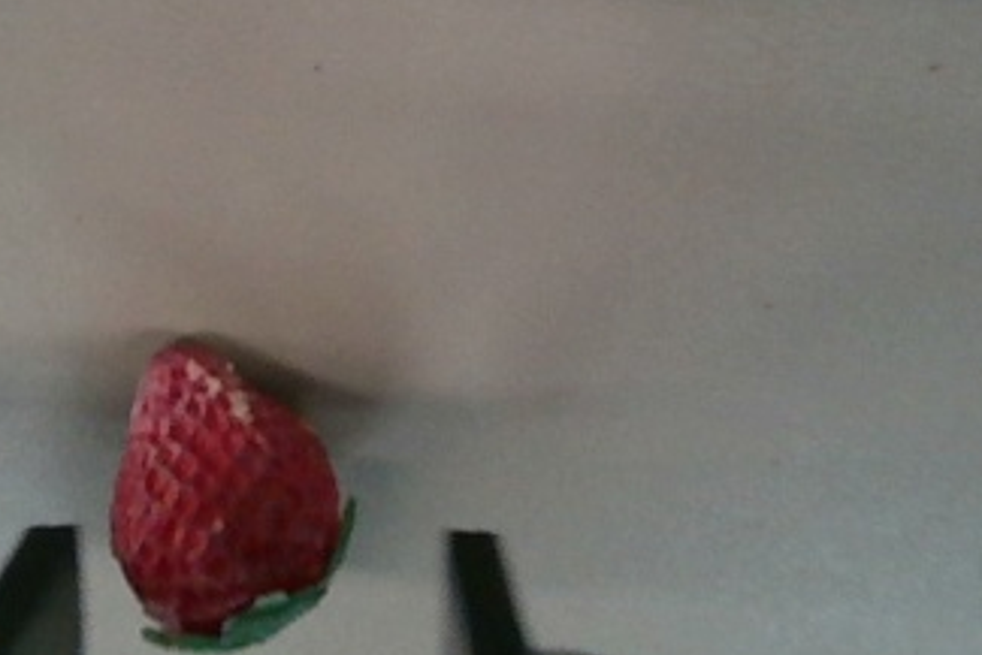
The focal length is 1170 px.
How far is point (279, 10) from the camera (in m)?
0.133
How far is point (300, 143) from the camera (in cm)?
14.2
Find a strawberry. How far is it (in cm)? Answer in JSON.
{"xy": [228, 517], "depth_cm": 14.3}
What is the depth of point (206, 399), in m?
0.150
